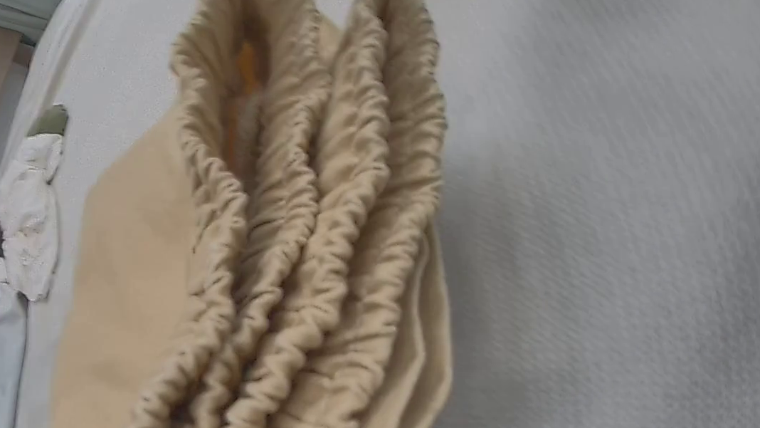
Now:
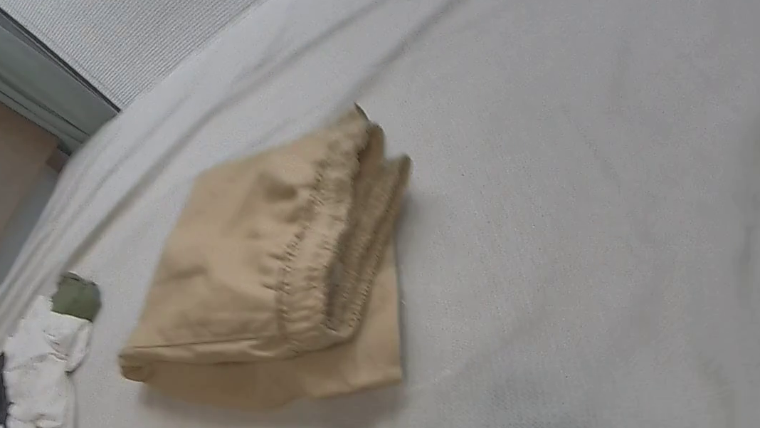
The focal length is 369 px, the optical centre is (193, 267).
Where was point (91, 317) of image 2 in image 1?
[61, 130]
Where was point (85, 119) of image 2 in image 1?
[41, 5]
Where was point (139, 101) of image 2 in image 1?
out of view
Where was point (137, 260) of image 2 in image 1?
[92, 63]
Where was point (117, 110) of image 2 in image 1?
out of view
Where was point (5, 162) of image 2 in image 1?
out of view
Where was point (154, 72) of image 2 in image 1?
out of view
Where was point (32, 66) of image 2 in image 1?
out of view
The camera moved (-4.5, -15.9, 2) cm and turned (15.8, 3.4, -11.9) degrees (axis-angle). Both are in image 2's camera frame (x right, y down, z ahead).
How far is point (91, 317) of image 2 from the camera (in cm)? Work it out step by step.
In image 1: (61, 130)
Lens distortion: too large to triangulate
Depth ≈ 49.9 cm
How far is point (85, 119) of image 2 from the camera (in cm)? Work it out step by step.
In image 1: (41, 5)
Lens distortion: too large to triangulate
Depth ≈ 124.7 cm
